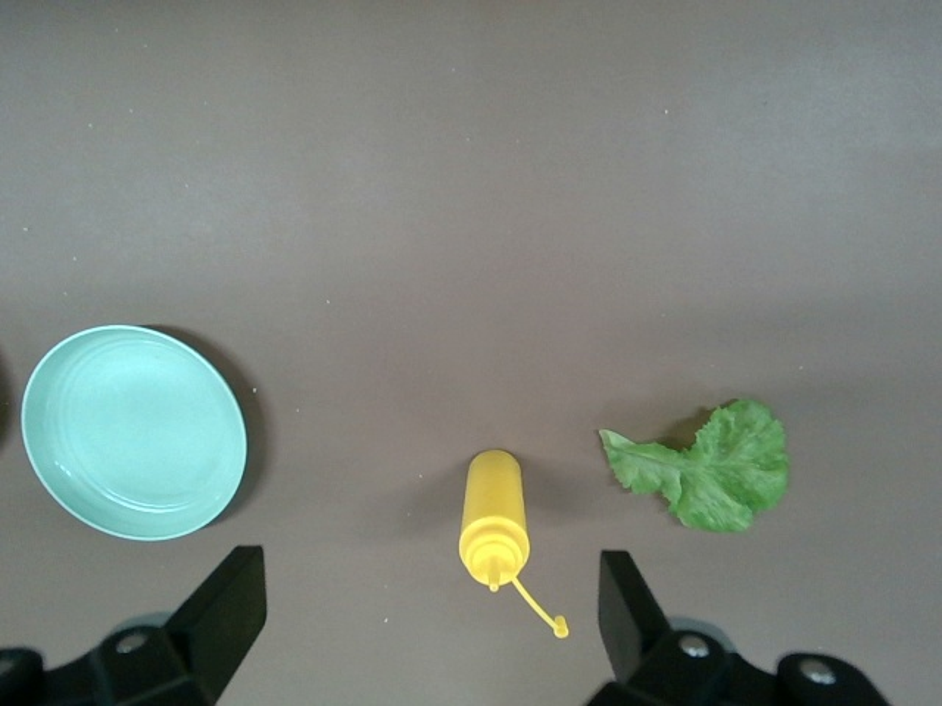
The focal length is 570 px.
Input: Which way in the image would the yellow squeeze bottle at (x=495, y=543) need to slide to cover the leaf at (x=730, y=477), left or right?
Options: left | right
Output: right
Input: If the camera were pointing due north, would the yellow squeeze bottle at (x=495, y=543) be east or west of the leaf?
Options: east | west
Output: west
